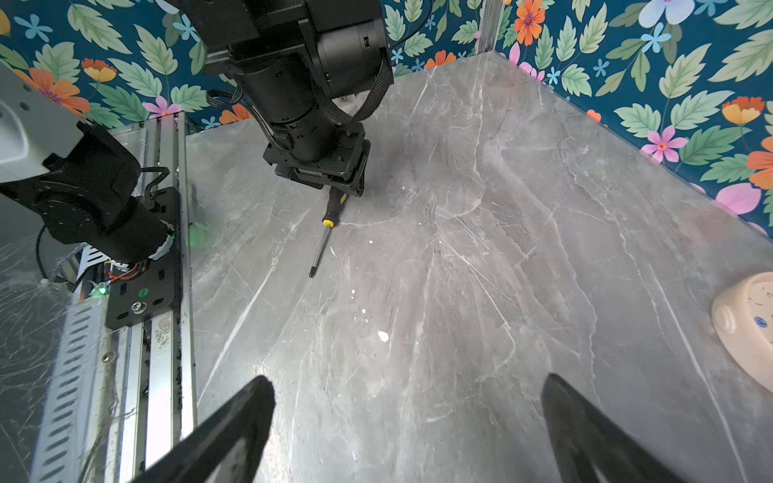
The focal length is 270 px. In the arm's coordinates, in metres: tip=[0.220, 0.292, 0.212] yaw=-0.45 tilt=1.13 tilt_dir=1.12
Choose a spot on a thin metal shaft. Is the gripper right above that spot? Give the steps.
Thin metal shaft: pixel (326, 234)
Where the gripper would land: (402, 432)
Gap right in the image ≈ -0.103 m
Gap up in the image ≈ 0.211 m
Image right, in the arm's axes = (cos(yaw), sin(yaw)) = (cos(-0.45), sin(-0.45)) = (0.900, -0.435)
Image up, in the arm's axes = (-sin(yaw), cos(yaw)) = (0.435, 0.900)
Move = gap right × image right + gap up × image up = -0.103 × (0.900, -0.435) + 0.211 × (0.435, 0.900) = (-0.001, 0.235) m
Goal = tip + move = (0.220, 0.292) + (-0.001, 0.235) = (0.219, 0.527) m
Length of the move = √((-0.001)² + 0.235²) = 0.235 m
Lined up (within 0.02 m)? 0.235 ≥ 0.02, so no
